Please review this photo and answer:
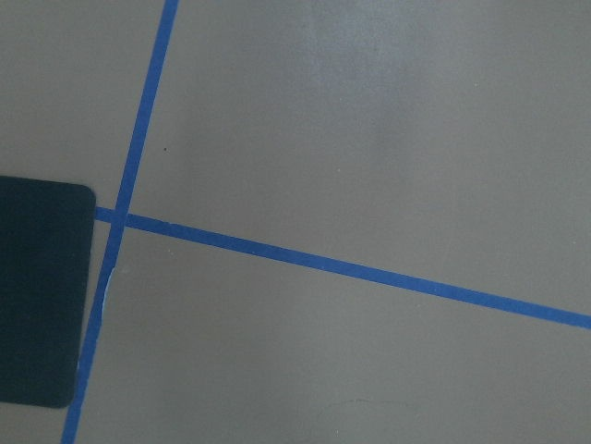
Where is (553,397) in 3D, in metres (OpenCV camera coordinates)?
(0.199, 0.136, 0.327)

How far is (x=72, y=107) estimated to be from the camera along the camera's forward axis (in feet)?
1.026

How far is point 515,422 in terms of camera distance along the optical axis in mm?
326

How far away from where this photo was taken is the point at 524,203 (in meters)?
0.324

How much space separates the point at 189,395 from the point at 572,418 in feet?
0.965

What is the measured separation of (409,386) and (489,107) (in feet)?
0.720

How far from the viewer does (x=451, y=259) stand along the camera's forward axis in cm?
32.3

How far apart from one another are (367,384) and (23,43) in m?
0.360

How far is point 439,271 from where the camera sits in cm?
32.2

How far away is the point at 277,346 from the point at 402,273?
109 millimetres

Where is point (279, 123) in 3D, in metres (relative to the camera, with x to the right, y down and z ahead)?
(-0.012, -0.072, 0.317)

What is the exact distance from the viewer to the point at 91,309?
31.4 centimetres

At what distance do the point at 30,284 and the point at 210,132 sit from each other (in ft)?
0.563

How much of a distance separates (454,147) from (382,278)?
11.3 centimetres

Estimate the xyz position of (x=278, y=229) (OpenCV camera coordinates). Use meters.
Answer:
(-0.013, 0.007, 0.318)

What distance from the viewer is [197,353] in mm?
317

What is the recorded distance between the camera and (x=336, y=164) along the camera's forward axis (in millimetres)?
319

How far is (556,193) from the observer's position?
32.4 cm
